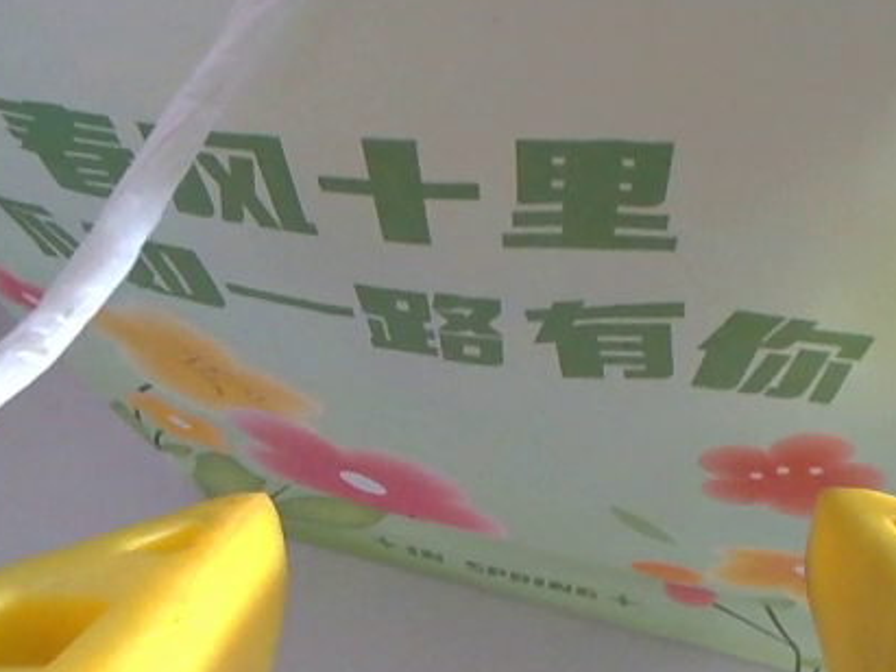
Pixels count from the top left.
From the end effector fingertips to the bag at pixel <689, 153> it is 4 centimetres.
